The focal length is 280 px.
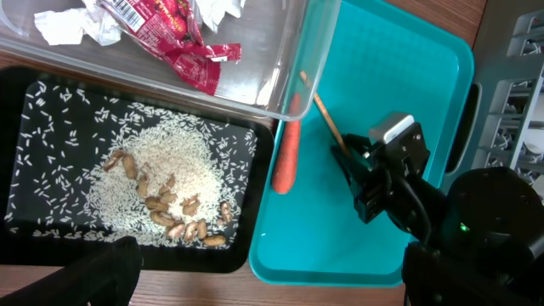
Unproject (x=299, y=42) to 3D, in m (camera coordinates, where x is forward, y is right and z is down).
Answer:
(0.343, 0.033, -0.138)

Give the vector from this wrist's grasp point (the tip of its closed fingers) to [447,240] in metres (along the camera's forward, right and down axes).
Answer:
(0.149, 0.157, 0.044)

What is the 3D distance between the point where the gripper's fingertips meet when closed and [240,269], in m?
0.313

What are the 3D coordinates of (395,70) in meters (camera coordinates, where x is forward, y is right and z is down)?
(0.409, 0.182, -0.124)

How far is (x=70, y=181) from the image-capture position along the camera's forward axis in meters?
0.298

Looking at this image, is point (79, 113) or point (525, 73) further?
point (525, 73)

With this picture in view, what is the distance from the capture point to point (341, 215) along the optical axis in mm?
418

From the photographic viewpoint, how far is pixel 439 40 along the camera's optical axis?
419 millimetres

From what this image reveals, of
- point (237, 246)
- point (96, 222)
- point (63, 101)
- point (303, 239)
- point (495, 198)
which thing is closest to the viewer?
point (495, 198)

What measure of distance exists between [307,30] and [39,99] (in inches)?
11.80

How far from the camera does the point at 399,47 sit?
0.405 meters

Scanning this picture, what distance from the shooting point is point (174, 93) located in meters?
0.316

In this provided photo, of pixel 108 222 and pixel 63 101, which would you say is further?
pixel 108 222

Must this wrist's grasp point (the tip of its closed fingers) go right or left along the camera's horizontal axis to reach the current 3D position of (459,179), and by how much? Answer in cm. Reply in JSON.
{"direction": "right", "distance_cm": 15.6}

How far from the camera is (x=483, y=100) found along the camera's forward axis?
425mm

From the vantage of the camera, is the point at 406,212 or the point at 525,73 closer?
the point at 406,212

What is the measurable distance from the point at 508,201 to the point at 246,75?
0.922 ft

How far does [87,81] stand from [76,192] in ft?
0.399

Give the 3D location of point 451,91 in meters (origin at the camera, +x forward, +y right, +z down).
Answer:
(0.449, 0.293, -0.102)

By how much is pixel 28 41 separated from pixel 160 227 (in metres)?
0.232

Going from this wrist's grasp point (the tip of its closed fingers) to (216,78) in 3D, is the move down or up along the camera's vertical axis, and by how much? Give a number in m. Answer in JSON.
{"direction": "up", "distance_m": 0.114}

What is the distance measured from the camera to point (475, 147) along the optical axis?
0.422m

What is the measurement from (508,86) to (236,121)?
0.399 m

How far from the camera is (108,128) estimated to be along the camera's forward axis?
0.301 metres

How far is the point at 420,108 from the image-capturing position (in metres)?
0.434

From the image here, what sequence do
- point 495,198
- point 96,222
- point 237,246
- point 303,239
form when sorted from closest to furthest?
point 495,198 → point 96,222 → point 237,246 → point 303,239

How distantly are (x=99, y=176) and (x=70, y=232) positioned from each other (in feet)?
0.233
